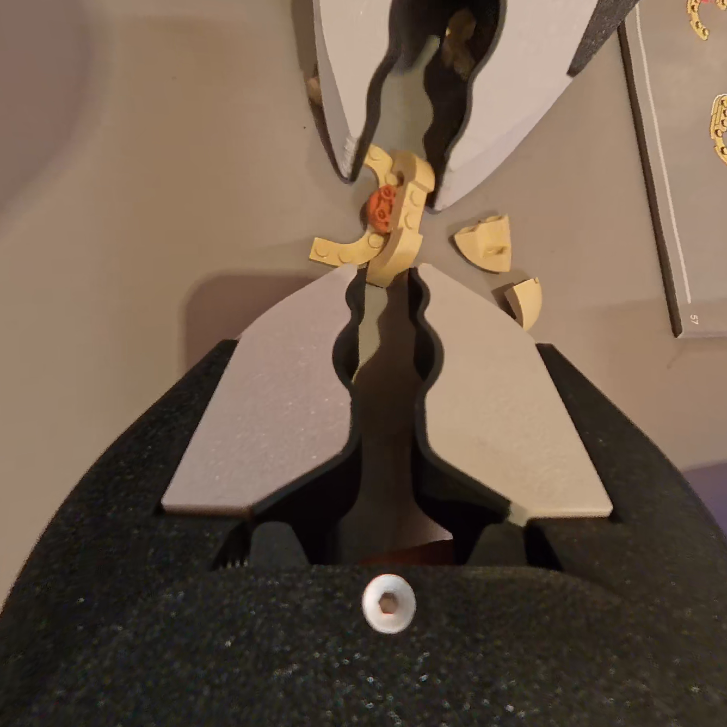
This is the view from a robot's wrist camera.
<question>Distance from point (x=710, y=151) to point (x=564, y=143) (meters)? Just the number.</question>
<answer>0.062</answer>
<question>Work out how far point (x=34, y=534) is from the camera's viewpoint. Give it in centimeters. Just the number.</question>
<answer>13.6</answer>
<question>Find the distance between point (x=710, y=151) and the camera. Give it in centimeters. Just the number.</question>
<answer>15.8</answer>
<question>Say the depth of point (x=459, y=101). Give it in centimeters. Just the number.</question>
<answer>15.5</answer>
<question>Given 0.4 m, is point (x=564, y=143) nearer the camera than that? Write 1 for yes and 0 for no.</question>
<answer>1</answer>
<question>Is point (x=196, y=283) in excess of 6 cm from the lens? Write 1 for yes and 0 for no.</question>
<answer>1</answer>
